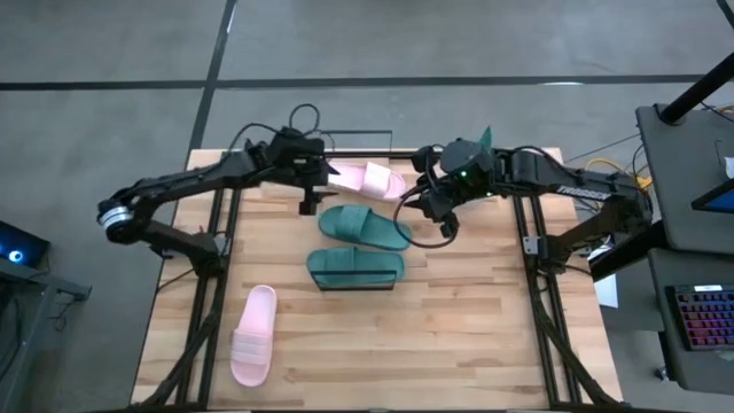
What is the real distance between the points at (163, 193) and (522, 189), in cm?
63.9
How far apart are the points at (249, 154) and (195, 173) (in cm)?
11.4
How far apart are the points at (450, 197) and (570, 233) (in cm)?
35.5
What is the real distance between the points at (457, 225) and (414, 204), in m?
0.096
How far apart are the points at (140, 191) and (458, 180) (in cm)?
58.5
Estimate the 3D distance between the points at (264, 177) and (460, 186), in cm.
40.0
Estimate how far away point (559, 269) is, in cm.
91.4
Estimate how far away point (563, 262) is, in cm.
89.0
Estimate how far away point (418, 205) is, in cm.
76.2
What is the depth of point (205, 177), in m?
0.718
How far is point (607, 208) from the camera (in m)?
0.728
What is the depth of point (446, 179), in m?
0.701
